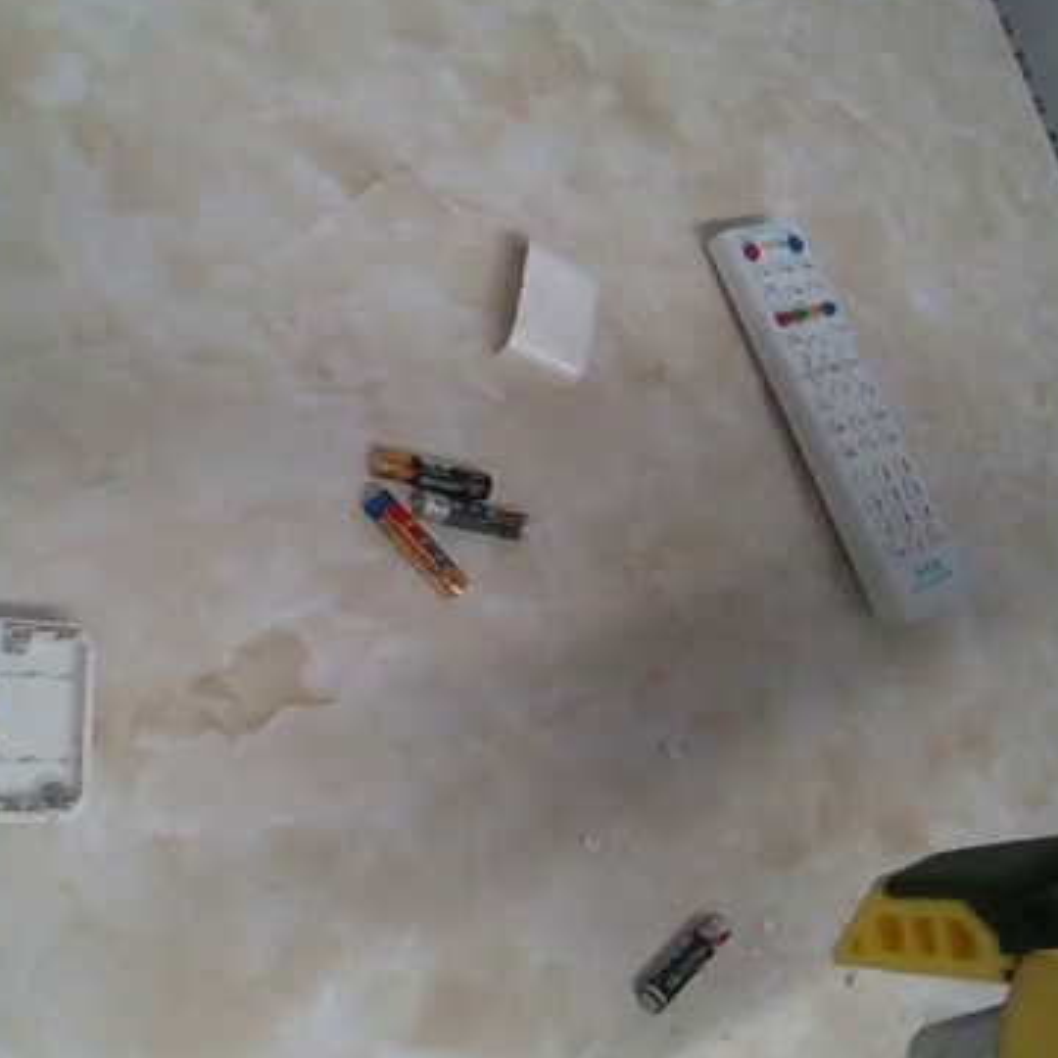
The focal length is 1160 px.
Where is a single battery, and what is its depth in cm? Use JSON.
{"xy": [677, 959], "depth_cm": 39.0}
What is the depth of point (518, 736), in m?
0.389
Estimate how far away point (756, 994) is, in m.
0.408
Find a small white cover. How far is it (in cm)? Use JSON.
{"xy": [548, 312], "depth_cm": 43.5}
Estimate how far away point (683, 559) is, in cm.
44.8
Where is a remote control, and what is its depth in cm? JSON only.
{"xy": [839, 415], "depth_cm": 48.5}
